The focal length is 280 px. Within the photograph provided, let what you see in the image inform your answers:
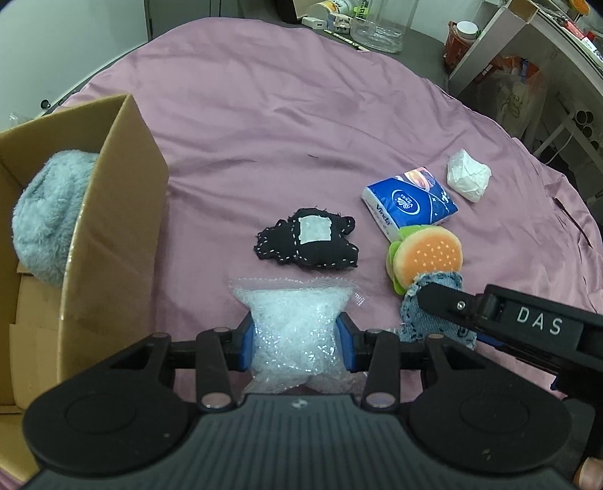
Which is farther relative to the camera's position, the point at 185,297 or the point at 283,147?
the point at 283,147

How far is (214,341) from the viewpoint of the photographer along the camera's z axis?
3.56 inches

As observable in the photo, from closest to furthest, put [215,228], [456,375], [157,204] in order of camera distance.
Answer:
[456,375], [157,204], [215,228]

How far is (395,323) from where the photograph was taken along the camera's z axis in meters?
0.18

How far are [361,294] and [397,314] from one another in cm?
2.9

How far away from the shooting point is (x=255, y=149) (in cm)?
22.8

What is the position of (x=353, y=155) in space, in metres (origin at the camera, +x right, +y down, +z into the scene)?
(0.049, -0.086, 0.240)

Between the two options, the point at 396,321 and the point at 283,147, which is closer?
the point at 396,321

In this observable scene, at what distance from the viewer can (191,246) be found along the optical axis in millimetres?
188

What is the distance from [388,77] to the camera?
32.1 cm

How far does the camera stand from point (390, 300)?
0.18m

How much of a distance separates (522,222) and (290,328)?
0.926 feet

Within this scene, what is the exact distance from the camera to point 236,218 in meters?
0.20

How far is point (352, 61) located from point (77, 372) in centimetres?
42.9

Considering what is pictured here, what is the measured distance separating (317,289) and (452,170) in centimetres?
19.4

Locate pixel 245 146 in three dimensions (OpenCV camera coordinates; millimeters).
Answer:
(-46, -91, 230)

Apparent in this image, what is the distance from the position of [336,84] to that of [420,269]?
0.810 ft

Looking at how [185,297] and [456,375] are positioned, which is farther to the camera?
[185,297]

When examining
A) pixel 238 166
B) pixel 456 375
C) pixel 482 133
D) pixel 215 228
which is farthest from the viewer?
pixel 482 133

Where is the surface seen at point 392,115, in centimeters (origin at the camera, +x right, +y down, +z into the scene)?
(10.8, -15.7, 28.5)

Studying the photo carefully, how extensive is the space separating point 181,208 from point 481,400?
0.696 ft

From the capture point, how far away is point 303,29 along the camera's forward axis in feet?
1.15

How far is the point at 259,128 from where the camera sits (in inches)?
9.65
